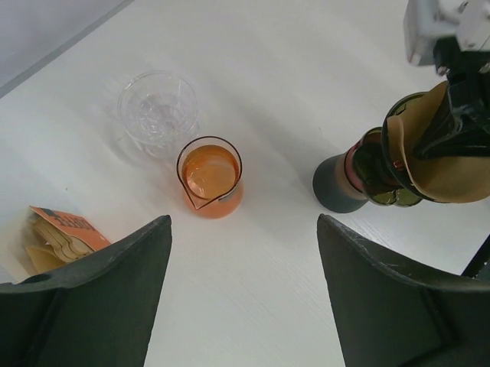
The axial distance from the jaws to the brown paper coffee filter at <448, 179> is 9.6 cm.
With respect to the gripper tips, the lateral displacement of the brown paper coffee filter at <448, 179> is 18.6 cm right.
